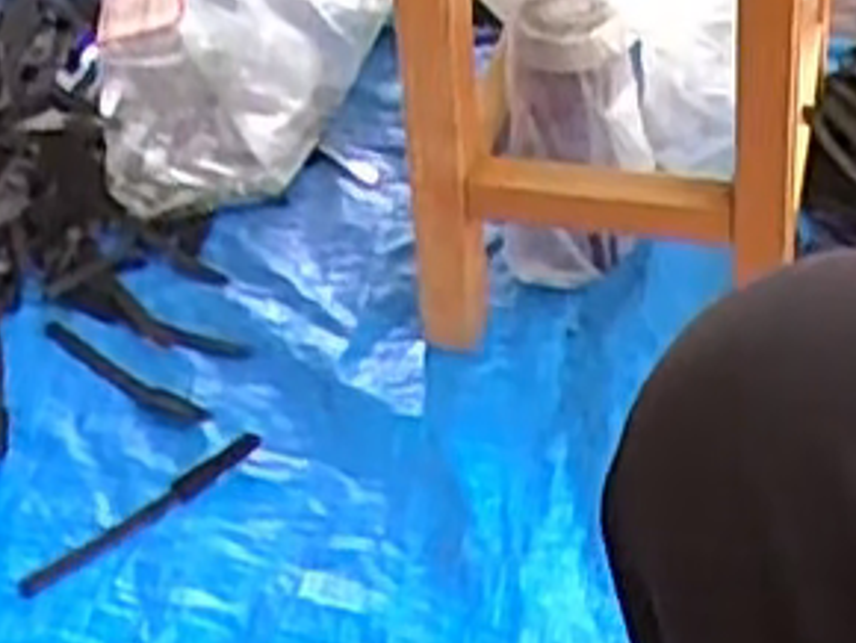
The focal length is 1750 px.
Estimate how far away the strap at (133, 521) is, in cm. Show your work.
Opposite edges: (20, 596), (260, 438)
Physical size ≈ 15.9 cm
Size in pixels = √((260 - 20)² + (596 - 438)²) = 287 px
Distance from the camera = focal length · physical size / size in pixels = 1750 · 15.9 / 287 = 97.0 cm
